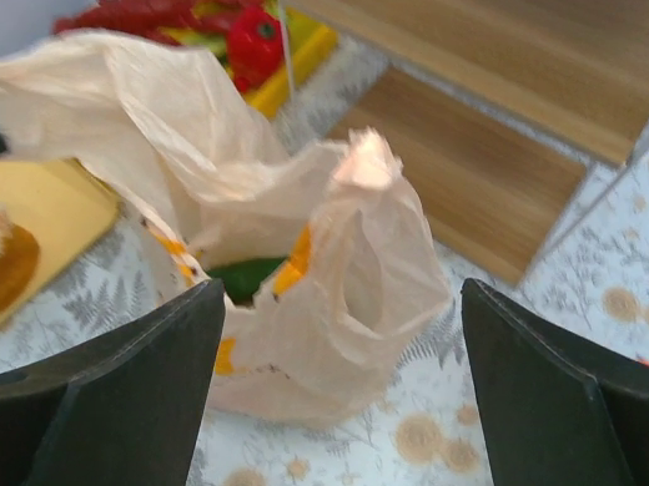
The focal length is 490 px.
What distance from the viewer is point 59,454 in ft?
0.223

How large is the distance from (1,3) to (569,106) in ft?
2.506

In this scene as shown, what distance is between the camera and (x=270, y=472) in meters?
0.470

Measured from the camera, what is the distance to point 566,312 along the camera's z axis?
517 millimetres

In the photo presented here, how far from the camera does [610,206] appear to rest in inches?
22.28

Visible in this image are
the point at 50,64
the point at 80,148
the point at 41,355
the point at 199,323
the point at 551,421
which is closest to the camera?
the point at 551,421

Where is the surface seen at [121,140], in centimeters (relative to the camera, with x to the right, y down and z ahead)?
(-13.2, -6.7, 32.2)

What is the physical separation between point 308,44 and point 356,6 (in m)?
0.256

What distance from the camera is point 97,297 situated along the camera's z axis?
0.554 m

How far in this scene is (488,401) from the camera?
0.122 meters

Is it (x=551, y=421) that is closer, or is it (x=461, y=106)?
(x=551, y=421)

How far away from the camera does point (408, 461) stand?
18.38 inches

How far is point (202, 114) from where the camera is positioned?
0.328 meters

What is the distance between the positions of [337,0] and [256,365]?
28.4 cm

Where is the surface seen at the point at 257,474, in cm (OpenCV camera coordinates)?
(-6.3, 21.8, 47.0)

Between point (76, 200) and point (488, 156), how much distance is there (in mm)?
506

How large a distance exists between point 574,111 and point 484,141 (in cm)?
28.6

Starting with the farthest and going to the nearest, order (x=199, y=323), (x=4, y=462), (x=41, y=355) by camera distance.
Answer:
1. (x=41, y=355)
2. (x=199, y=323)
3. (x=4, y=462)

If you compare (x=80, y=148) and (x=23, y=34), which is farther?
(x=23, y=34)

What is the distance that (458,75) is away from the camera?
0.340 metres

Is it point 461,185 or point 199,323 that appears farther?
point 461,185

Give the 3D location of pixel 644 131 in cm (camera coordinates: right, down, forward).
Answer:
(21.3, -7.4, 31.1)

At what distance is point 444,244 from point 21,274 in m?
0.469
